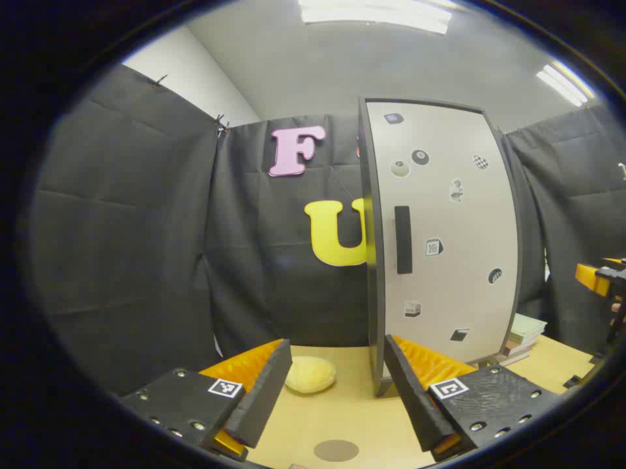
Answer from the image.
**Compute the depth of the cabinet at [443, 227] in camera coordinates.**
39.5 cm

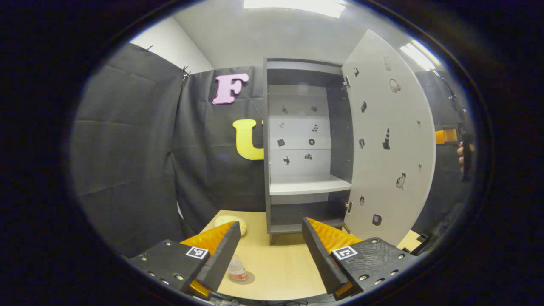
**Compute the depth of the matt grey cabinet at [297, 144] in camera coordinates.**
77.9 cm

